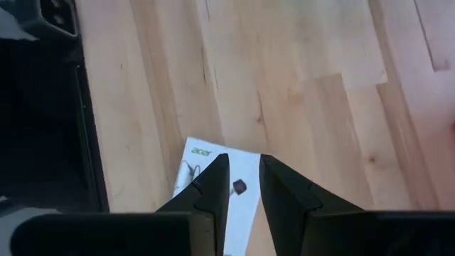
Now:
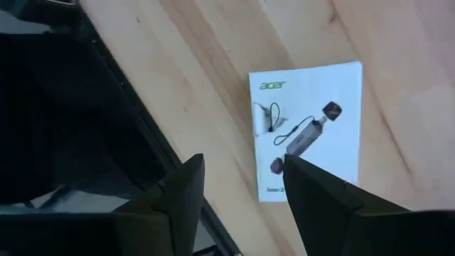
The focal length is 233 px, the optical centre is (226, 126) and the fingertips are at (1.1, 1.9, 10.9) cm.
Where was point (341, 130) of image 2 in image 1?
[242, 204]
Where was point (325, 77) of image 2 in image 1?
[241, 159]
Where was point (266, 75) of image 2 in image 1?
[199, 142]
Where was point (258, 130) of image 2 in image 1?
[179, 183]
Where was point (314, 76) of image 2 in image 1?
[234, 156]
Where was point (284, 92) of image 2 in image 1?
[208, 160]
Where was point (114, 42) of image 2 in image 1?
[93, 74]
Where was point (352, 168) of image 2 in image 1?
[245, 240]
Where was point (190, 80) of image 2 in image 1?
[142, 126]
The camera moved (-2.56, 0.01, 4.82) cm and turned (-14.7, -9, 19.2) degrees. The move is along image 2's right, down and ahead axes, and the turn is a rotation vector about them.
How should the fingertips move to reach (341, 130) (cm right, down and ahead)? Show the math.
Same point in image 1: (242, 204)
Lens distortion: small
Without the rotation = (242, 204) rotated by (14.7, 9, -19.2) degrees = (292, 128)
Shift in x = 292 - 341 = -49 px
Pixels from centre = 292 - 226 = 66 px
Depth = (focal length * move right - pixels from centre * move ahead) / shift = (233 * (-2.56) - 66 * 4.82) / (-49) = (-596.48 - 318.12) / (-49) = -914.6 / (-49) = 18.7 cm
Right of the camera = (x - centre x) * depth / focal length = (341 - 226) * 18.7 / 233 = 9.2 cm
Down from the camera = (y - centre y) * depth / focal length = (130 - 126) * 18.7 / 233 = 0.3 cm
From the fingertips = (right, down, depth) - fingertips = (9.2, 0.3, 18.7) - (1.1, 1.9, 10.9) = (8.1, -1.6, 7.8) cm
Between the fingers? no
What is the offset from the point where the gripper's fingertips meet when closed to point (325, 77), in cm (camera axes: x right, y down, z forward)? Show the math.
Same point in image 1: (241, 159)
Lens distortion: small
Without the rotation = (241, 159) rotated by (14.7, 9, -19.2) degrees = (278, 87)
Shift in x = 278 - 325 = -47 px
Pixels from centre = 278 - 226 = 52 px
Depth = (focal length * move right - pixels from centre * move ahead) / shift = (233 * (-2.56) - 52 * 4.82) / (-47) = (-596.48 - 250.64) / (-47) = -847.12 / (-47) = 18.0 cm
Right of the camera ≈ 7.8 cm
Down from the camera ≈ -3.8 cm
From the fingertips = (right, down, depth) - fingertips = (7.8, -3.8, 18.0) - (1.1, 1.9, 10.9) = (6.7, -5.7, 7.1) cm
Between the fingers? no
